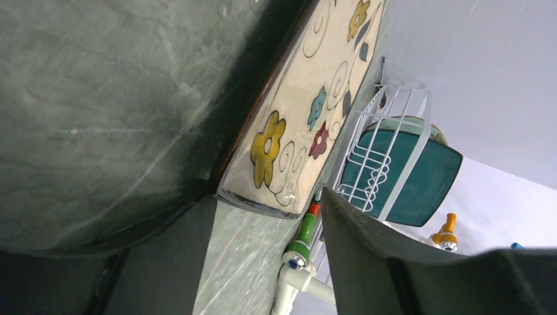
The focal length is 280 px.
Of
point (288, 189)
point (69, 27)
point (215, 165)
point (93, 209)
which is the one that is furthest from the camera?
point (288, 189)

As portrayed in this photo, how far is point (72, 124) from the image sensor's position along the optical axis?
0.239 ft

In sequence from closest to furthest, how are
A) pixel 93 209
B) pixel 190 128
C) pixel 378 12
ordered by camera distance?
1. pixel 93 209
2. pixel 190 128
3. pixel 378 12

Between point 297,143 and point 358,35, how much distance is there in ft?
0.38

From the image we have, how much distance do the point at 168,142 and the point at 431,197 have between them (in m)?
0.52

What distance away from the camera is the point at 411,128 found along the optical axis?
0.48 metres

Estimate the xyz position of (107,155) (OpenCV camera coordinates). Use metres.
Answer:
(-0.052, -0.001, 0.086)

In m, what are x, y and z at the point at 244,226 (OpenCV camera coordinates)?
(-0.027, 0.054, 0.227)

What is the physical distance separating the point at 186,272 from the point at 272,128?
92 millimetres

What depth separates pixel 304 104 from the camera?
0.669 feet

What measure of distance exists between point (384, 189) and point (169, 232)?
1.634 feet

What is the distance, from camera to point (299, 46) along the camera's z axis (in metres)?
0.15

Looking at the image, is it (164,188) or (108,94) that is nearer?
(108,94)

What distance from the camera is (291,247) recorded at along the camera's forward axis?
43.9 centimetres

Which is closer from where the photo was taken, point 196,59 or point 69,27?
point 69,27

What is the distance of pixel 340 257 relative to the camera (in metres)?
0.10

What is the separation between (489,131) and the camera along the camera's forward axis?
0.66 m

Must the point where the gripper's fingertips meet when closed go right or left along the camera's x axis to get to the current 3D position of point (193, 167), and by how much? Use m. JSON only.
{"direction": "left", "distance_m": 0.033}

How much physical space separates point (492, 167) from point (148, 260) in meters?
1.01

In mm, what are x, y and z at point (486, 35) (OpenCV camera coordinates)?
(305, -181, 410)

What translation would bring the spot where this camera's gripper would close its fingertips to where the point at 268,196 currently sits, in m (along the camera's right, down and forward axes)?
(0.000, 0.007, 0.041)

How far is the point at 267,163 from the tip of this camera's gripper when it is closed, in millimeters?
31

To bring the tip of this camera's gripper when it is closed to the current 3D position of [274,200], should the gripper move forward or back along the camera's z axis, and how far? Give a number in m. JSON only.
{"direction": "forward", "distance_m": 0.056}

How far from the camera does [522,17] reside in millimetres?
360

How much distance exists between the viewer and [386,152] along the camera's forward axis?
1.453 ft

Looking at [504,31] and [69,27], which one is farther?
[504,31]
